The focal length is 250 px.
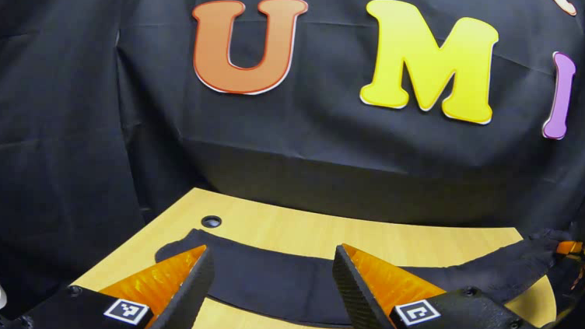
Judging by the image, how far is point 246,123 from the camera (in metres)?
0.616

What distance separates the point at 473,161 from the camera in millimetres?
520

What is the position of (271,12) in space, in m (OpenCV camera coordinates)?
(-0.047, -0.430, 0.511)

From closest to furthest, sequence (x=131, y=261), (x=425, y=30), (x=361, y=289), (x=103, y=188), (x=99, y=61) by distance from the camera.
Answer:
(x=361, y=289) → (x=131, y=261) → (x=425, y=30) → (x=99, y=61) → (x=103, y=188)

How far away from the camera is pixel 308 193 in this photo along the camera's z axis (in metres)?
0.656

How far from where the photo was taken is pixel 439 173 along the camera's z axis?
0.558m

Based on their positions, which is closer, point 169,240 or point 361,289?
point 361,289

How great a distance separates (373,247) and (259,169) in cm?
36.6

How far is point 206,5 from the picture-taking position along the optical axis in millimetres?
528

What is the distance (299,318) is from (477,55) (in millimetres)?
735

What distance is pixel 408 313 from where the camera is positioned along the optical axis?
0.067 m

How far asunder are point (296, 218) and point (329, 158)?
20.0 cm

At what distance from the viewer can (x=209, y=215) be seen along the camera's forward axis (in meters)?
0.606

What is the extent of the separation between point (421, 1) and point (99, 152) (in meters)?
1.014

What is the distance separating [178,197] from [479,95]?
3.194 ft

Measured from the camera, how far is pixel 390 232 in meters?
0.604

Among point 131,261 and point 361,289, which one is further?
point 131,261

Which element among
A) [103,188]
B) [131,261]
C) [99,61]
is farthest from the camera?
[103,188]

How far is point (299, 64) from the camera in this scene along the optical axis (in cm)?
54.5

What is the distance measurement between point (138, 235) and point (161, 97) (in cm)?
43.6

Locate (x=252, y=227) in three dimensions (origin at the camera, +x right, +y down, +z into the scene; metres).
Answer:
(-0.096, 0.174, 0.581)

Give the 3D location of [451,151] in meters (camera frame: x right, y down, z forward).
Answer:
(0.395, -0.032, 0.527)
